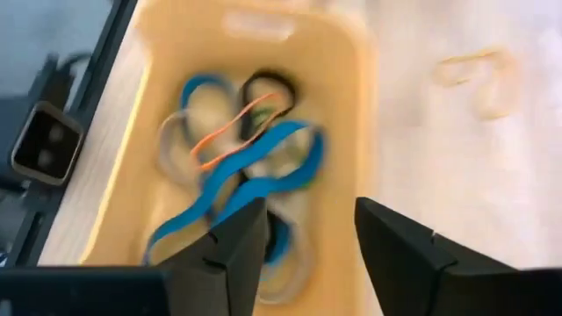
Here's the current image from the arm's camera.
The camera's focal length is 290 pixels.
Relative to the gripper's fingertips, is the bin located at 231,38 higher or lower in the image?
higher
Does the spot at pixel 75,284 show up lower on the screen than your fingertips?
yes
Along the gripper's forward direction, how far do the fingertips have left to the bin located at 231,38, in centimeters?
11.9 cm
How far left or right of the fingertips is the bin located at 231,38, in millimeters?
left 46 mm
